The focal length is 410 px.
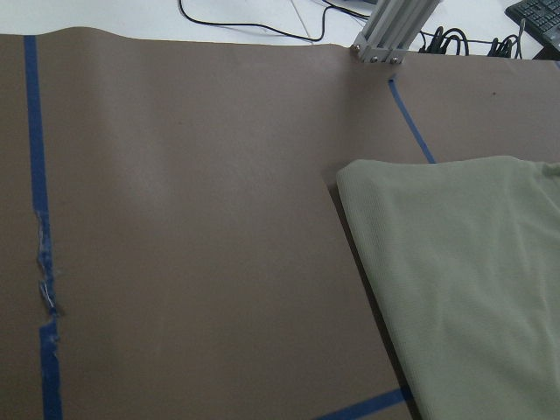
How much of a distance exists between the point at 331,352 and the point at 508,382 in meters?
0.164

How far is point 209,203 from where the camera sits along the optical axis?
354mm

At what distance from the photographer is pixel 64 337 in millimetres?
269

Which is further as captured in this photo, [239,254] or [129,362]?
[239,254]

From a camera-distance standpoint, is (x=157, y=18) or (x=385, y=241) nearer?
(x=385, y=241)

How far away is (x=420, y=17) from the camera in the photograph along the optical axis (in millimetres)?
484

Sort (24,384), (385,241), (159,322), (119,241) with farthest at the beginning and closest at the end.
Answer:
(385,241), (119,241), (159,322), (24,384)

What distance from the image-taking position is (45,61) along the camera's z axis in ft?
1.231

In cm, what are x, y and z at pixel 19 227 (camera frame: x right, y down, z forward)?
(-19.0, 1.1, 29.5)

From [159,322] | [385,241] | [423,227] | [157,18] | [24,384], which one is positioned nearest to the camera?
[24,384]

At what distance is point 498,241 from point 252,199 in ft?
0.901

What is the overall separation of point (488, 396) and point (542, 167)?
1.099 ft

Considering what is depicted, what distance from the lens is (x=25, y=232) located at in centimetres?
29.5

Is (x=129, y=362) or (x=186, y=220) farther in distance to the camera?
(x=186, y=220)

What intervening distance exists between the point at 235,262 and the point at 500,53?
705 mm

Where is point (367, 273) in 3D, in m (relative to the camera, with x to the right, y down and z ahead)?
(0.078, 0.055, 0.366)

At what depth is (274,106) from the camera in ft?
1.439

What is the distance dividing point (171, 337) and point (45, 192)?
14.9 cm

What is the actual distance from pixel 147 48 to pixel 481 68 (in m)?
0.486

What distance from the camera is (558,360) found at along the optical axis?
0.375 m

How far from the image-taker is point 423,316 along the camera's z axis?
361 millimetres

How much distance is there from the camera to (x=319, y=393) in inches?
11.86

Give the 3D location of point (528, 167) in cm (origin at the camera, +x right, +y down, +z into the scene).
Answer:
(32.2, -5.8, 52.6)
